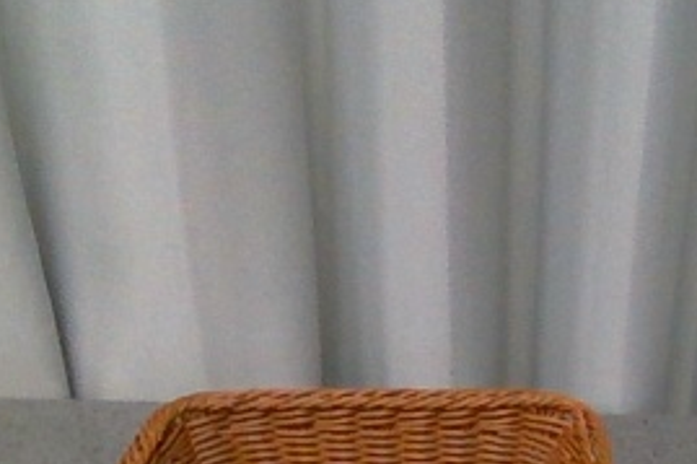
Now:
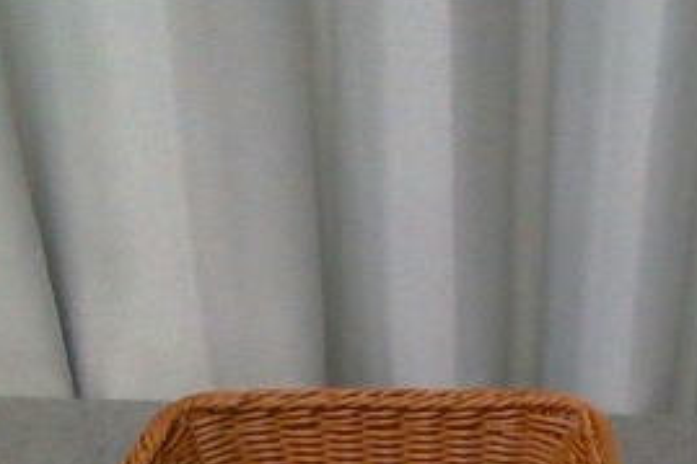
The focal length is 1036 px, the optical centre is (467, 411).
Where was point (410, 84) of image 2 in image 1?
[404, 84]
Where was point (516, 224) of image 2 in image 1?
[511, 224]
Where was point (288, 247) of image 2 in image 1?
[283, 248]
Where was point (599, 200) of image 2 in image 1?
[594, 200]
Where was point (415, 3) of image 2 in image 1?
[409, 4]
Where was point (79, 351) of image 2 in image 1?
[75, 352]
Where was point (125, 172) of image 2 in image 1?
[120, 173]
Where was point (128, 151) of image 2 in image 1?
[123, 153]
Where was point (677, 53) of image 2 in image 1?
[670, 53]
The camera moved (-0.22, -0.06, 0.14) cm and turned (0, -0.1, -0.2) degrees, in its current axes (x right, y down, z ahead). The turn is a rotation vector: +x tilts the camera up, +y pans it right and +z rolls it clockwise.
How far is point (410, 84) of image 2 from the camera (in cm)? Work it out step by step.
Same point in image 1: (404, 84)
Lens distortion: small
Corrected for the turn = (404, 84) rotated by (0, 0.1, 0.2) degrees = (407, 84)
Disparity in x = 407 − 410 = -3 px, too small to triangulate
Depth ≈ 57.7 cm
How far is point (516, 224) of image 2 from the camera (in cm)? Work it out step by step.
Same point in image 1: (511, 224)
Lens distortion: small
Corrected for the turn = (511, 224) rotated by (0, 0.1, 0.2) degrees = (513, 224)
Disparity in x = 513 − 516 = -3 px, too small to triangulate
Depth ≈ 64.6 cm
